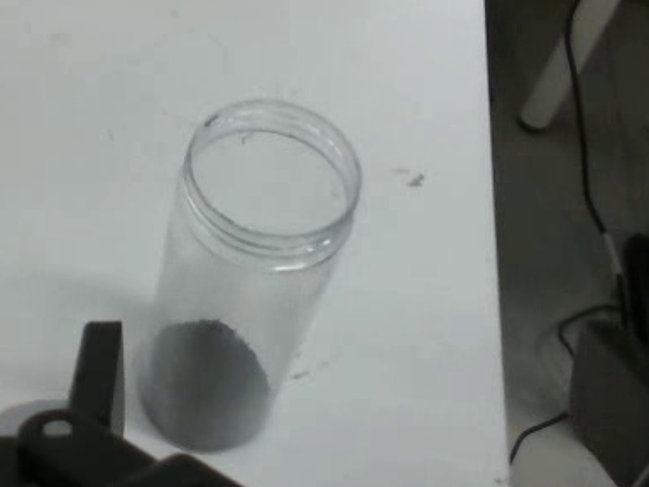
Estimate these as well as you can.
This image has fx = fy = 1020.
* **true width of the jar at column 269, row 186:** 5.9 centimetres
